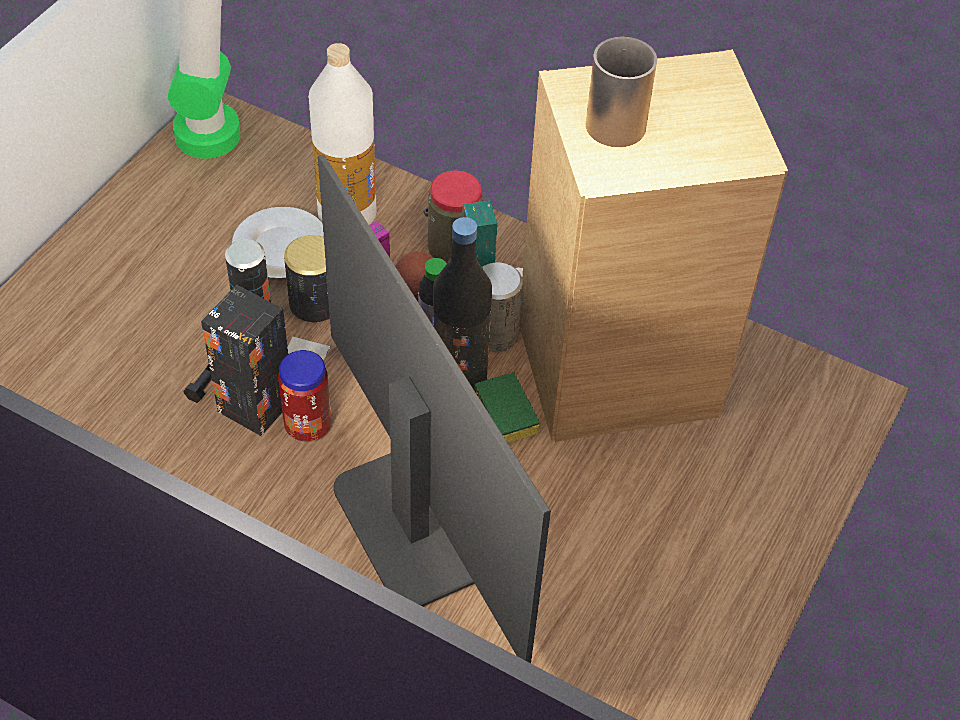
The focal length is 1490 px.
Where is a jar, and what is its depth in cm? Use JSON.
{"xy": [304, 395], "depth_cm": 188.9}
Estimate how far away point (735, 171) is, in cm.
165.3
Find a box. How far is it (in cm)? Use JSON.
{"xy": [246, 357], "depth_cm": 184.7}
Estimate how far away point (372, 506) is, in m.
1.905
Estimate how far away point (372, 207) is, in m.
2.201
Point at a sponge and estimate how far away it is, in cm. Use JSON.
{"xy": [508, 406], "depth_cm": 198.8}
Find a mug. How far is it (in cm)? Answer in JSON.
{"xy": [620, 96], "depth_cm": 161.1}
